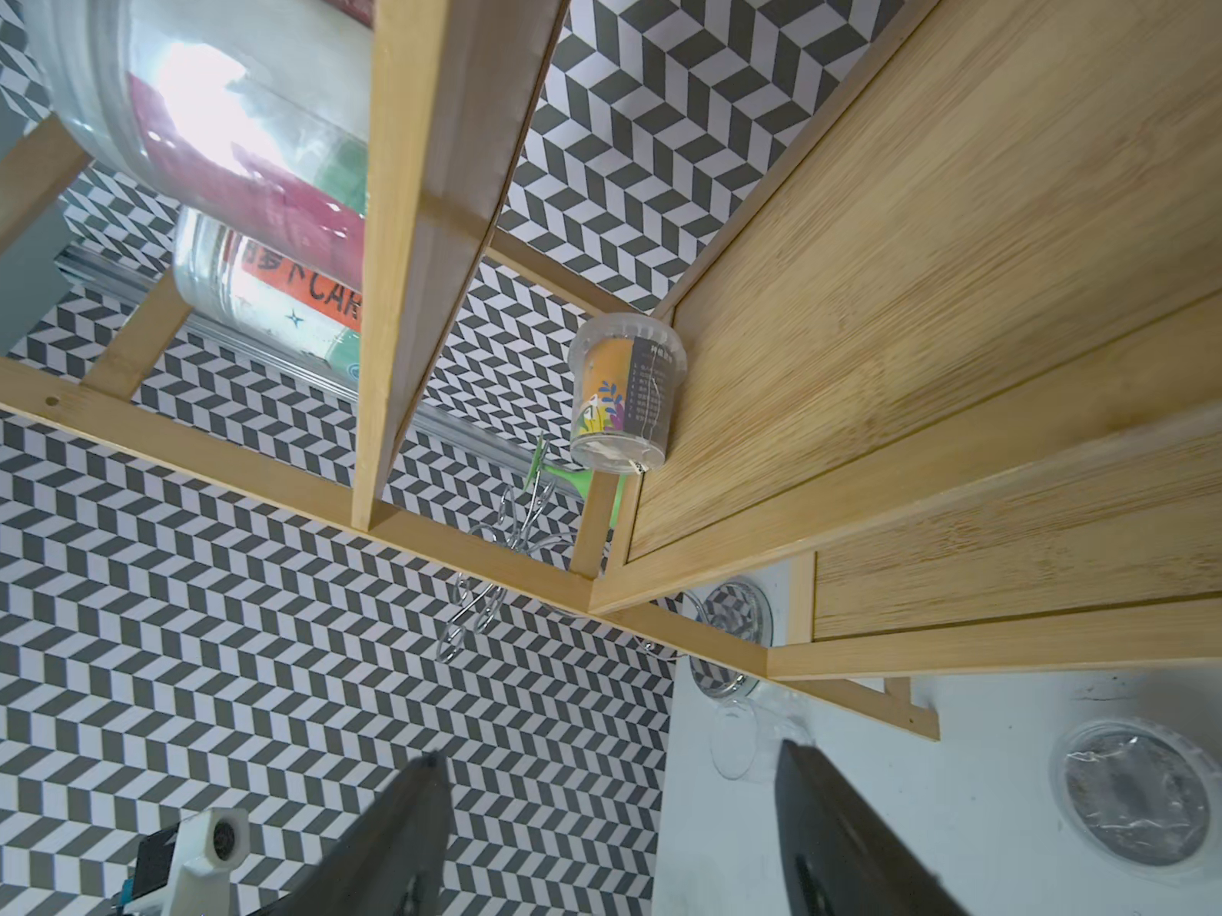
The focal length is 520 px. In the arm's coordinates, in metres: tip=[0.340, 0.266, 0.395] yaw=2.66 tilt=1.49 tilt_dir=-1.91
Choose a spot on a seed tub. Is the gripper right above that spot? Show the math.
Seed tub: pixel (625, 393)
Where the gripper would land: (835, 845)
Offset right in the picture ≈ -0.011 m
Offset up in the picture ≈ 0.188 m
Picture right, in the arm's axes = (cos(yaw), sin(yaw)) = (cos(2.66), sin(2.66)) = (-0.886, 0.463)
Picture up, in the arm's axes = (-sin(yaw), cos(yaw)) = (-0.463, -0.886)
Move = offset right × picture right + offset up × picture up = -0.011 × (-0.886, 0.463) + 0.188 × (-0.463, -0.886) = (-0.077, -0.172) m
Goal = tip + move = (0.340, 0.266) + (-0.077, -0.172) = (0.263, 0.094) m
Length of the move = √((-0.077)² + (-0.172)²) = 0.188 m
Lined up (within 0.02 m)? 0.188 ≥ 0.02, so no
